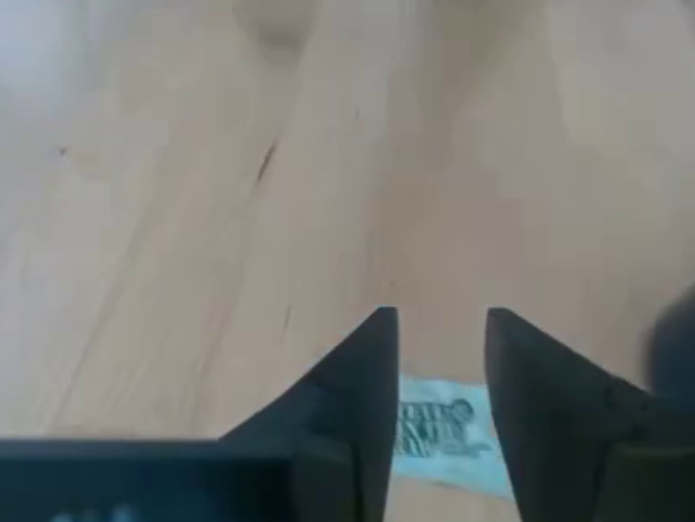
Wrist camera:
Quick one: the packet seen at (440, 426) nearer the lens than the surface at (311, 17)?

yes

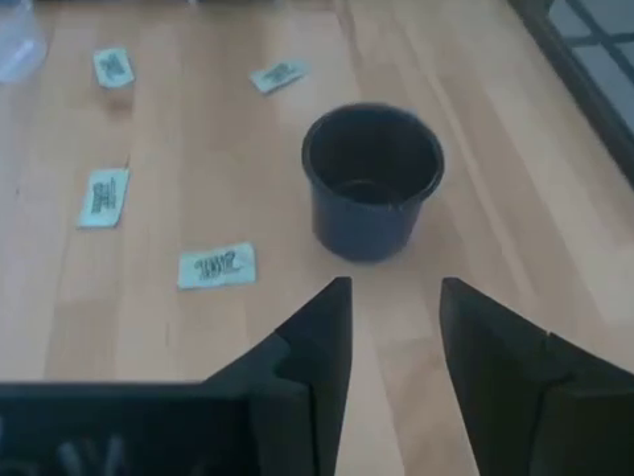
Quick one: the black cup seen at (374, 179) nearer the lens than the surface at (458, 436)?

no

